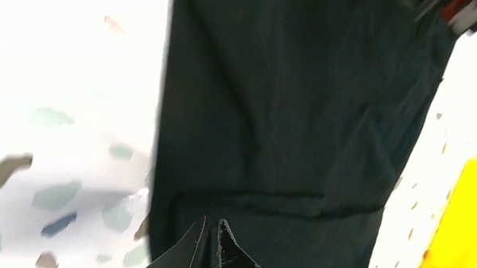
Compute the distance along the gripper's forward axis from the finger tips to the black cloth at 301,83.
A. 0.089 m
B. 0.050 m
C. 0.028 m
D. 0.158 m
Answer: A. 0.089 m
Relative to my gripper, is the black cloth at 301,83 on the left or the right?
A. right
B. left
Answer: A. right
